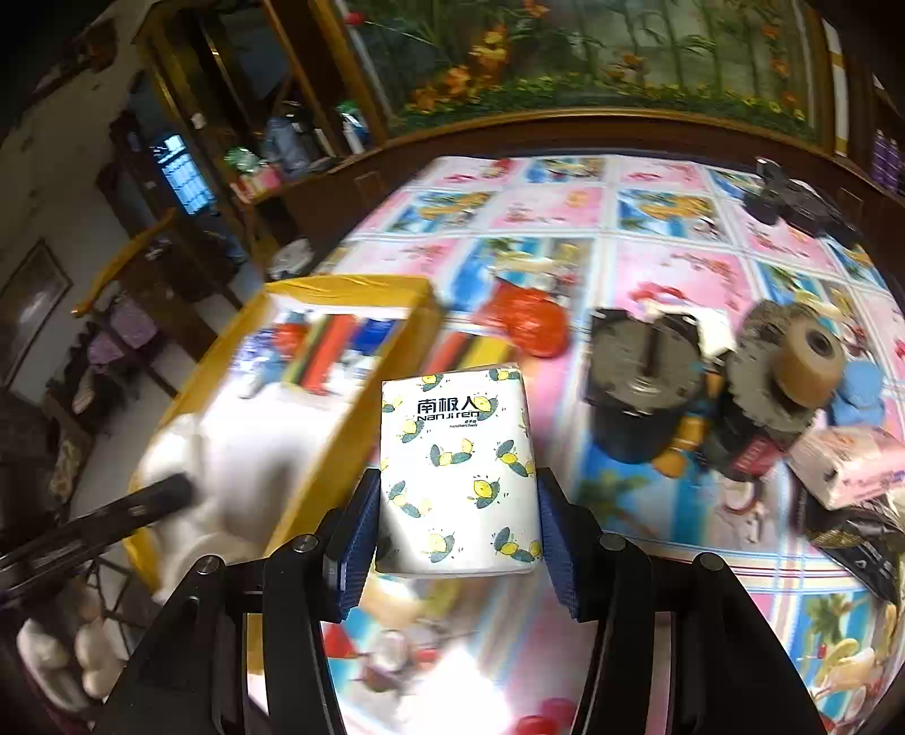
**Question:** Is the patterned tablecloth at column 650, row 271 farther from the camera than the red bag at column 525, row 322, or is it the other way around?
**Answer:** patterned tablecloth

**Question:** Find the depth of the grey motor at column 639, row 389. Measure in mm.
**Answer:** 137

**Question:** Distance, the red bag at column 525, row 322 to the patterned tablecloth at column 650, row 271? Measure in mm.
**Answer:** 141

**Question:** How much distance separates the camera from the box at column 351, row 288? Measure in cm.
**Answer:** 30.6

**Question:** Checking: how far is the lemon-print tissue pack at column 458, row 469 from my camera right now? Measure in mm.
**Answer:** 108

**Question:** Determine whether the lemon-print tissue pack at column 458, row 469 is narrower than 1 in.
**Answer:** No

